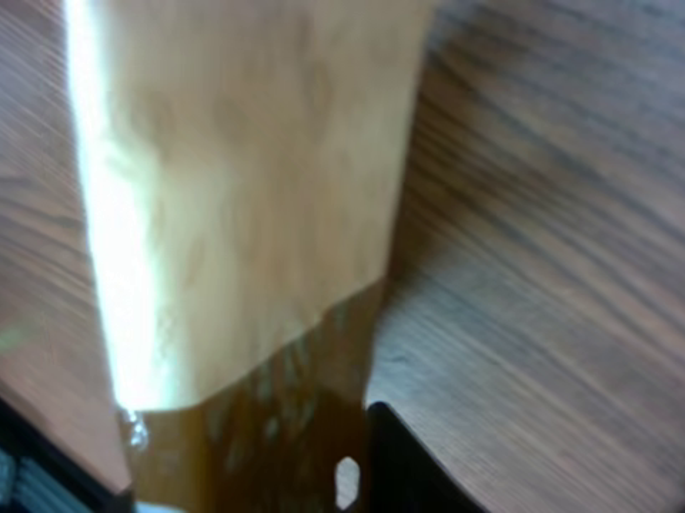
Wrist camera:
> Distance of the spot at [454, 439] from the lens?
From the viewpoint of this photo, the spot at [454, 439] is 214 millimeters away.
> Say whether the spot at [611, 264] is located less than 100 millimeters from the camera that shot this. Write 1 for yes and 0 for no.
0
> the spot at [451, 376] or the spot at [507, 234] nearer to camera
Of the spot at [451, 376] and the spot at [507, 234], nearest the camera position is the spot at [507, 234].
> If I'm looking through this camera, how far away is the spot at [40, 384]?
The estimated depth of the spot at [40, 384] from the camera is 328 millimeters.
> Based on this photo, what's the distance between the spot at [40, 384] and the spot at [454, 439]?
Measured in 3D, the distance from the spot at [40, 384] to the spot at [454, 439] is 299 millimeters.
